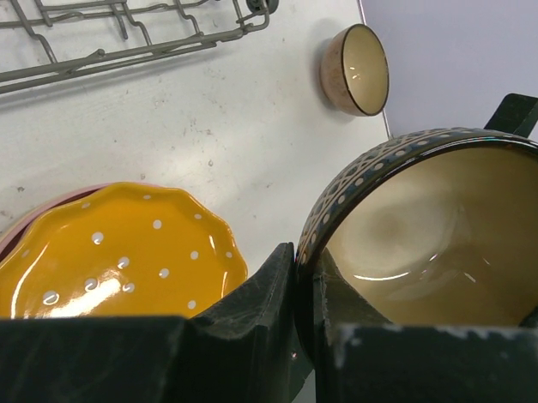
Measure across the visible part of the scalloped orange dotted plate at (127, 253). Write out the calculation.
True size: about 16.5 cm
Opposite edges: (11, 252), (236, 248)
Apparent size = sqrt((236 - 11)^2 + (252 - 248)^2) = 225 px
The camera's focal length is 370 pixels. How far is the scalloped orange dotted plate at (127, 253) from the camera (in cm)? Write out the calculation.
Distance from the camera = focal length * true size / apparent size = 370 * 16.5 / 225 = 27.1 cm
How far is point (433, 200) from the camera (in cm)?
15.6
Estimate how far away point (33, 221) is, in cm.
23.6
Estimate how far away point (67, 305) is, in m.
0.26
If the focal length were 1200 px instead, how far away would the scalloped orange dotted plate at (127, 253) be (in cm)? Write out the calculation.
Distance from the camera = focal length * true size / apparent size = 1200 * 16.5 / 225 = 88.0 cm
